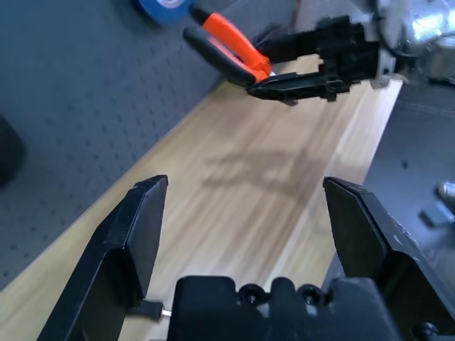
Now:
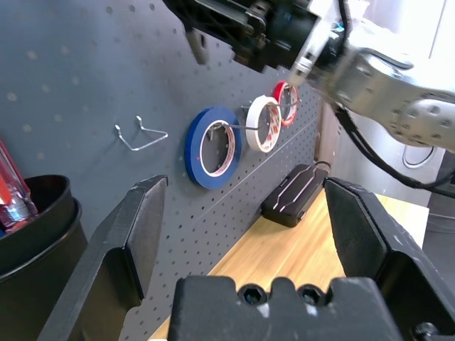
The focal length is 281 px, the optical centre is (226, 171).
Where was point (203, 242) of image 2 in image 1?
[156, 98]
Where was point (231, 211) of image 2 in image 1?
[190, 65]
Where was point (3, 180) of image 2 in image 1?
out of view
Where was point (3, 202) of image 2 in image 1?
out of view
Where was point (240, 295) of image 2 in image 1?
on the gripper
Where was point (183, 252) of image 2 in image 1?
[131, 106]
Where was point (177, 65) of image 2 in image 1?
out of view
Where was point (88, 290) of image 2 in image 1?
on the gripper
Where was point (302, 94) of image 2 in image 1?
out of view
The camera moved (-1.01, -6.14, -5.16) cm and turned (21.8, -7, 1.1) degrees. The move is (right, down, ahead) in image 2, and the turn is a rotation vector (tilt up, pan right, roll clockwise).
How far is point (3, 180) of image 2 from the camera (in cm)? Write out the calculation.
In image 1: out of view, so can't triangulate
Depth ~ 17.4 cm
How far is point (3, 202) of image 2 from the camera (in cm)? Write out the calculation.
In image 1: out of view, so can't triangulate
Depth ~ 17.2 cm
